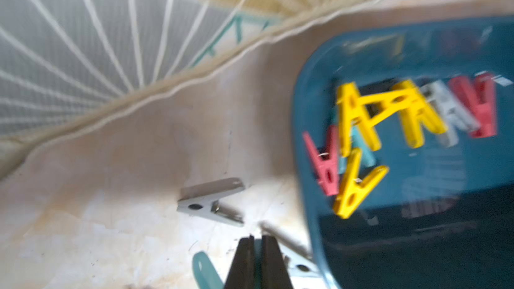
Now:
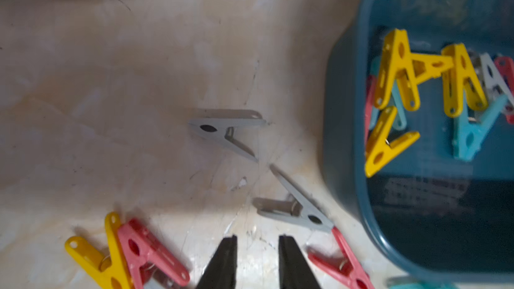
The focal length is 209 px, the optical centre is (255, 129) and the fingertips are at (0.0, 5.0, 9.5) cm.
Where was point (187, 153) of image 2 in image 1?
[183, 229]
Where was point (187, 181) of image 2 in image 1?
[186, 253]
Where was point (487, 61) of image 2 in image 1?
[440, 87]
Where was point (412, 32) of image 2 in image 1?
[362, 77]
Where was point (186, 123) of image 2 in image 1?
[178, 203]
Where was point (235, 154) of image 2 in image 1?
[223, 222]
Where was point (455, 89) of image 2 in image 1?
[410, 124]
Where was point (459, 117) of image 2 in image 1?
[423, 144]
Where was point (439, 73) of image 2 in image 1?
[393, 111]
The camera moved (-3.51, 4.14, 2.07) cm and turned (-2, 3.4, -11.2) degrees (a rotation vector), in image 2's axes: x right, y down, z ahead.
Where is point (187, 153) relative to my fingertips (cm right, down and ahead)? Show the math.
Match in image 1: (183, 229)
Lens distortion: small, but non-square pixels can throw off triangulation
Depth: about 15.3 cm
Right of the camera: about -5.0 cm
Down from the camera: about 1.6 cm
From the fingertips = (right, down, depth) - fingertips = (-5.0, 1.6, 15.3) - (0.0, 5.0, 9.5) = (-5.0, -3.4, 5.8) cm
Between the fingers? no
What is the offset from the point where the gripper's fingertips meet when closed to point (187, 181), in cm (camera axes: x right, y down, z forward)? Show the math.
Match in image 1: (186, 253)
Lens distortion: small, but non-square pixels can throw off triangulation
Depth: about 15.2 cm
Right of the camera: about -5.0 cm
Down from the camera: about 3.5 cm
From the fingertips = (right, down, depth) - fingertips = (-5.0, 3.5, 15.2) - (0.0, 5.0, 9.5) = (-5.0, -1.5, 5.7) cm
Between the fingers? no
